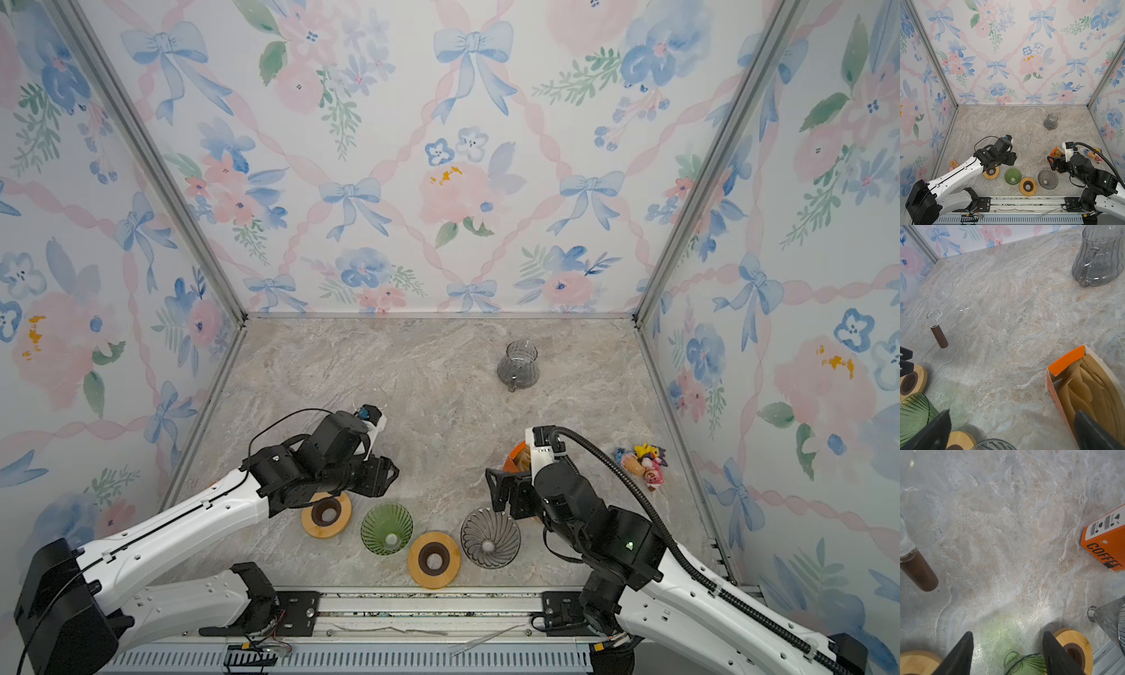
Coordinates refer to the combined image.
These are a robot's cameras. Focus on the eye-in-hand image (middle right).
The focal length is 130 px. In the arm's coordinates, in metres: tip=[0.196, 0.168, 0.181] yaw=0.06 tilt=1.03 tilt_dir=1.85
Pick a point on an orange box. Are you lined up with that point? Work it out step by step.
Orange box: at (1064, 363)
Going straight down, the gripper lands at: (1044, 421)
Gap right in the image ≈ 0.046 m
Gap up in the image ≈ 0.055 m
Image right, in the arm's axes = (cos(yaw), sin(yaw)) = (cos(0.06), sin(0.06)) = (0.998, 0.060)
Image up, in the arm's axes = (-sin(yaw), cos(yaw)) = (-0.060, 0.998)
Move = gap right × image right + gap up × image up = 0.046 × (0.998, 0.060) + 0.055 × (-0.060, 0.998) = (0.043, 0.058) m
New position = tip + move = (0.196, 0.168) + (0.043, 0.058) = (0.239, 0.226) m
Length of the move = √(0.043² + 0.058²) = 0.072 m
Lined up (within 0.02 m)? 0.072 ≥ 0.02, so no
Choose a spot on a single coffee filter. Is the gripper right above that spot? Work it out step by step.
Single coffee filter: at (1089, 394)
Going straight down, the gripper lands at: (1044, 421)
Gap right in the image ≈ 0.064 m
Gap up in the image ≈ 0.021 m
Image right, in the arm's axes = (cos(yaw), sin(yaw)) = (cos(0.06), sin(0.06)) = (0.998, 0.060)
Image up, in the arm's axes = (-sin(yaw), cos(yaw)) = (-0.060, 0.998)
Move = gap right × image right + gap up × image up = 0.064 × (0.998, 0.060) + 0.021 × (-0.060, 0.998) = (0.063, 0.025) m
New position = tip + move = (0.196, 0.168) + (0.063, 0.025) = (0.259, 0.193) m
Length of the move = √(0.063² + 0.025²) = 0.068 m
Lined up (within 0.02 m)? 0.068 ≥ 0.02, so no
